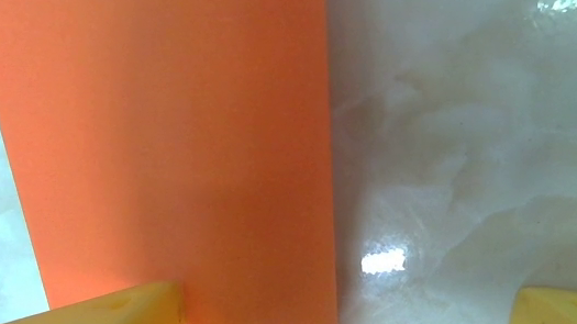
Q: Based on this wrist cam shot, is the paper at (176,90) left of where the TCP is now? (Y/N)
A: Y
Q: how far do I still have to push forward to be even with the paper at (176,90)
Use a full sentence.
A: Counting only the direction the gripper points, the paper at (176,90) is ahead of the jaw tips by 1.4 centimeters.
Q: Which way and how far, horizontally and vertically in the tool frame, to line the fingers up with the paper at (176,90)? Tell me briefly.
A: You'd move 3.6 centimeters left and 4.3 centimeters up.
